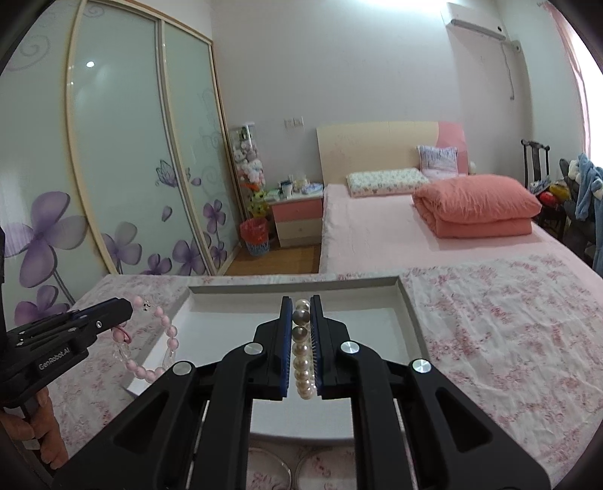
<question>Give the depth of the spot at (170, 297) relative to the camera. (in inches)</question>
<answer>Measured from the camera, the spot at (170, 297) is 15.2 inches away.</answer>
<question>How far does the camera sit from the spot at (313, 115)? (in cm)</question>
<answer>From where the picture was taken, the spot at (313, 115) is about 191.8 centimetres away.</answer>
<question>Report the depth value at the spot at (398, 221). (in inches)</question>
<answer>The spot at (398, 221) is at a depth of 49.0 inches.</answer>
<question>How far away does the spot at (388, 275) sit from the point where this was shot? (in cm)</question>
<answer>Along the camera's viewing axis, the spot at (388, 275) is 29.6 centimetres out.</answer>
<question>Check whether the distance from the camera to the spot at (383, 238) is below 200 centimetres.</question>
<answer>yes</answer>
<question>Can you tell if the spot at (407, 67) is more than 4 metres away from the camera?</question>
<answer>no</answer>
